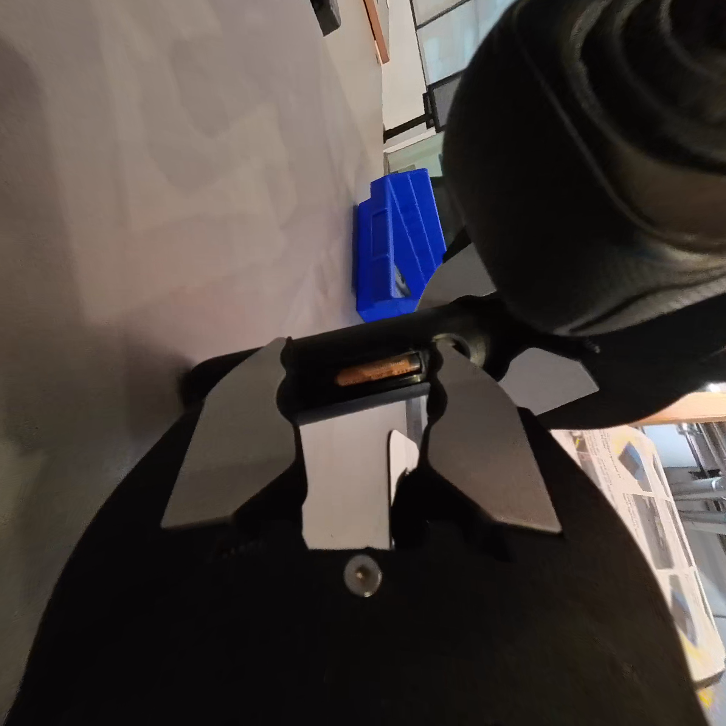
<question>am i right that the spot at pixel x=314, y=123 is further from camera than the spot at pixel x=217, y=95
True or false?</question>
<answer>true</answer>
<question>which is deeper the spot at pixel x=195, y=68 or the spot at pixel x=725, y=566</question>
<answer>spot at pixel x=725, y=566</answer>
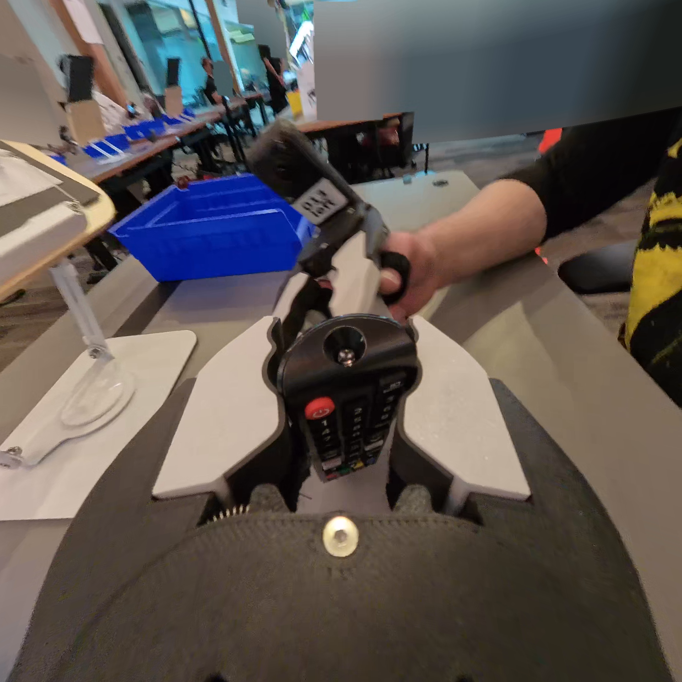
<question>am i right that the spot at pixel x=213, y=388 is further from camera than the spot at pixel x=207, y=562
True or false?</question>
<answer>true</answer>
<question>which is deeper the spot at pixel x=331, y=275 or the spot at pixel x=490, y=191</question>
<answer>spot at pixel x=490, y=191</answer>
